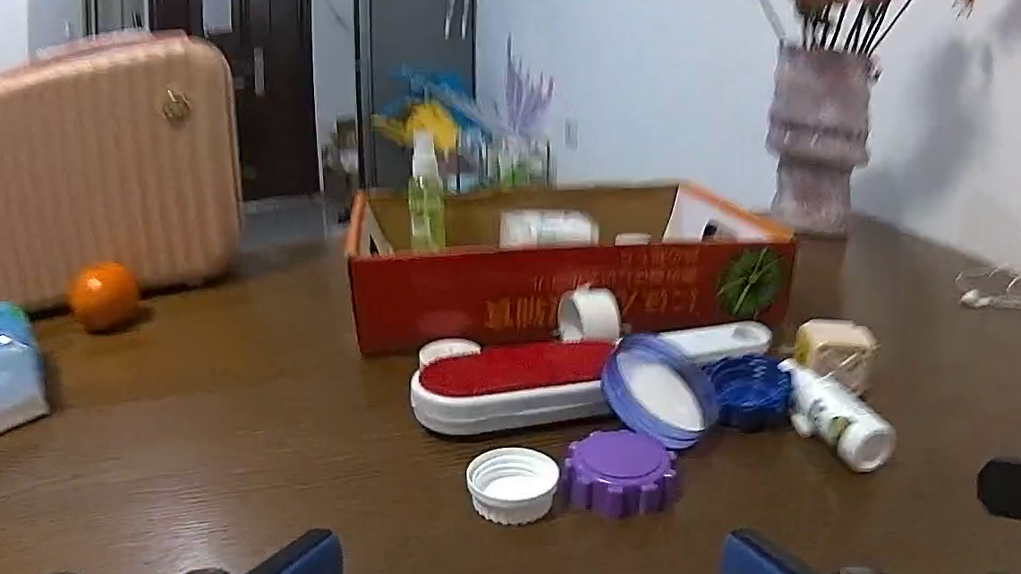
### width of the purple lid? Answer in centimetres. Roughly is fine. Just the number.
5

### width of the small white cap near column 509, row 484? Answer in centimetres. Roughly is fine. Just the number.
4

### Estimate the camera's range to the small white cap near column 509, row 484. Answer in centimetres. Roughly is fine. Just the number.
29

